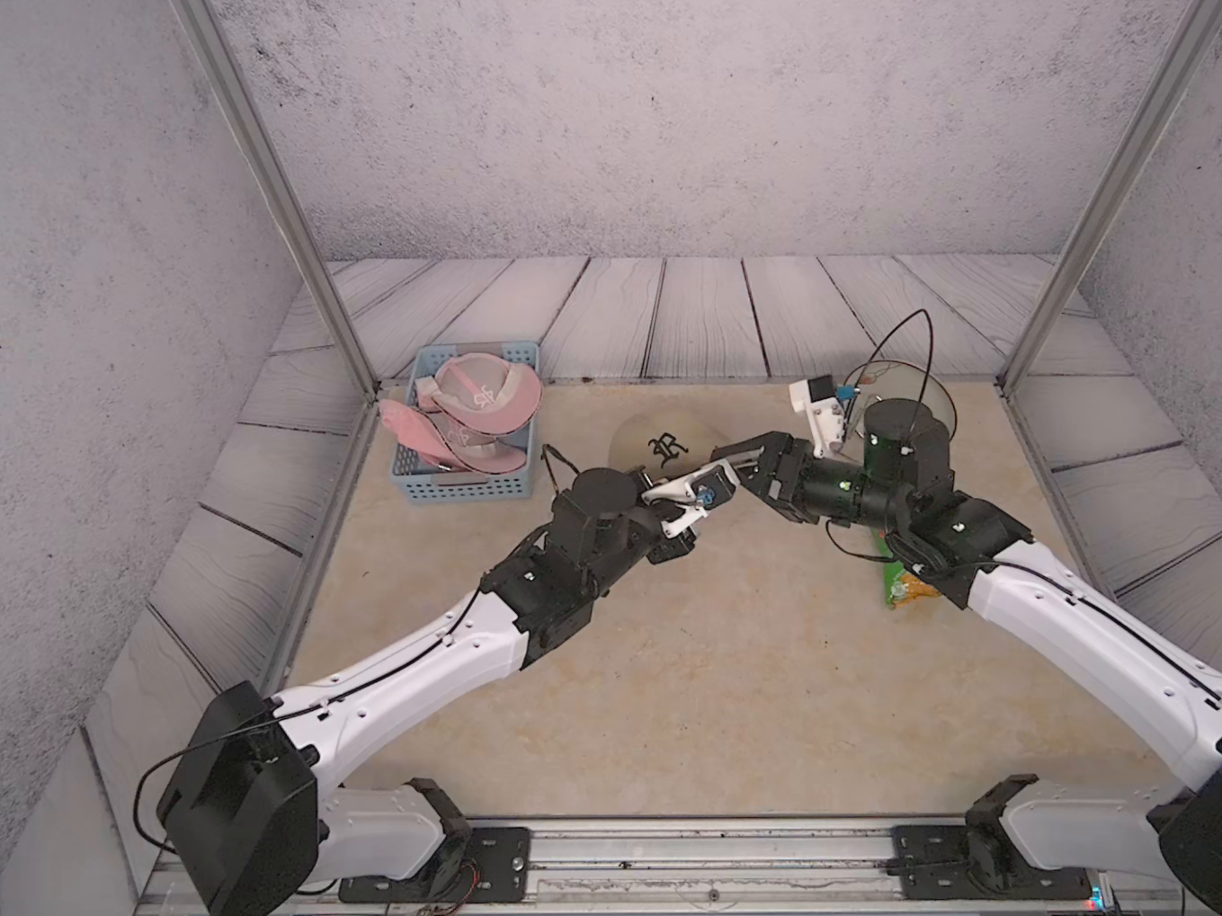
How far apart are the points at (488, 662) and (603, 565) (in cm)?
13.8
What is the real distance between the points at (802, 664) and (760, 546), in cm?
18.7
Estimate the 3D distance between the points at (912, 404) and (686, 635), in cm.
48.5
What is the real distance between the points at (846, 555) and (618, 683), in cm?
38.7
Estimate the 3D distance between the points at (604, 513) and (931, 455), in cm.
27.3
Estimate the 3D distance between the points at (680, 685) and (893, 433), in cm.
48.2
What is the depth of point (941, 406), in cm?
98.3
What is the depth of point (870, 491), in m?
0.621
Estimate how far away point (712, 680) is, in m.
0.887
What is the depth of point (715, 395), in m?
1.222
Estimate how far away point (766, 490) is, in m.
0.653
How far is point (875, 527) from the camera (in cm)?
63.0
